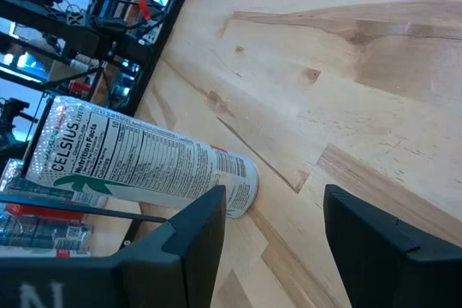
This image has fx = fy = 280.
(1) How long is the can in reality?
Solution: around 0.153 m
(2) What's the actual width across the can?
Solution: around 0.053 m
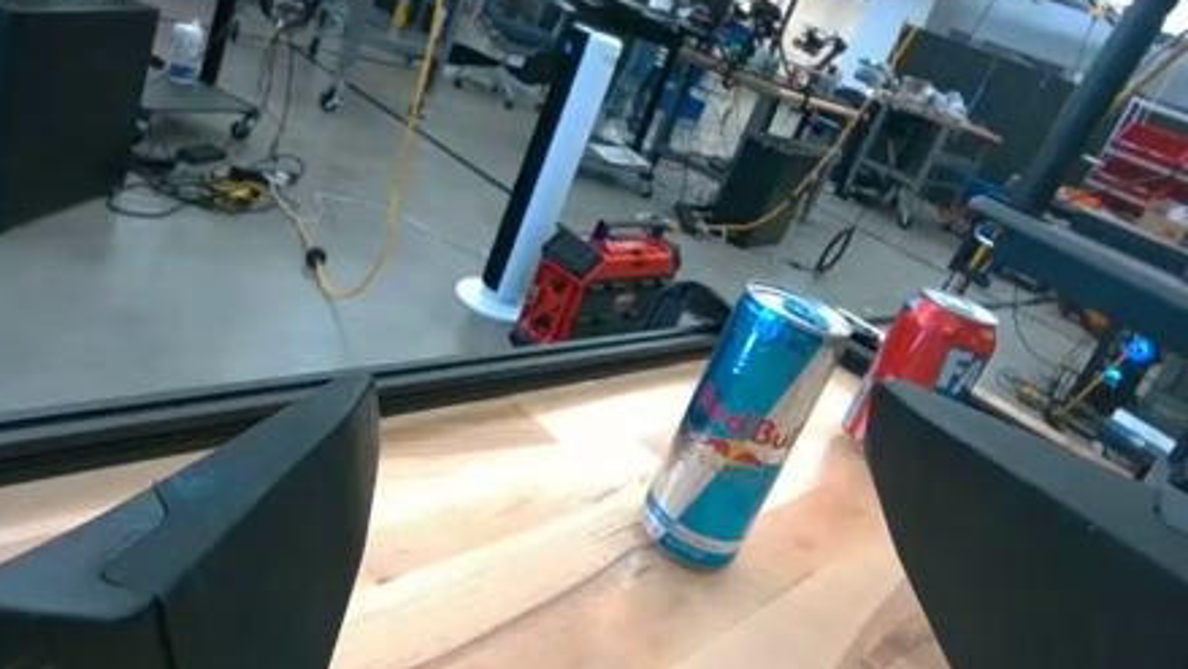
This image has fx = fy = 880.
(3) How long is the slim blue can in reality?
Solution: around 0.136 m
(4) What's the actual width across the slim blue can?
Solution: around 0.050 m
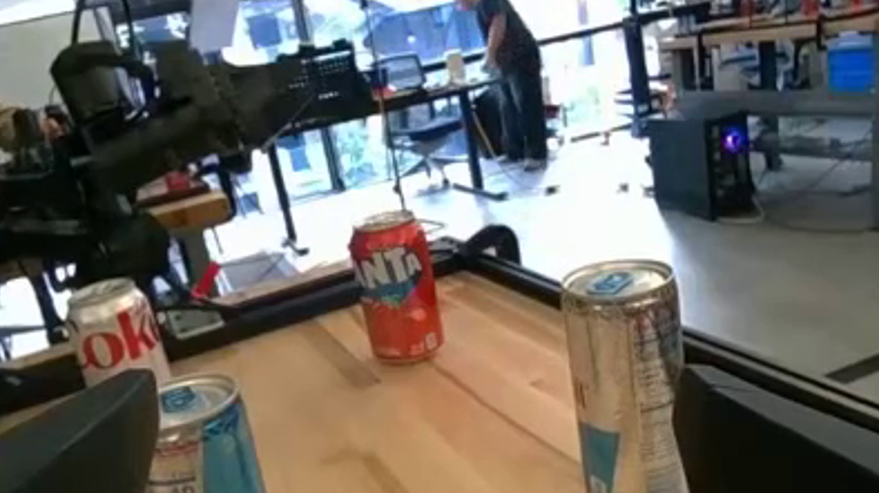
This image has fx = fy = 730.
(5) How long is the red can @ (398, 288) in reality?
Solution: around 0.131 m
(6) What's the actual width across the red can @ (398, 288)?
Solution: around 0.064 m
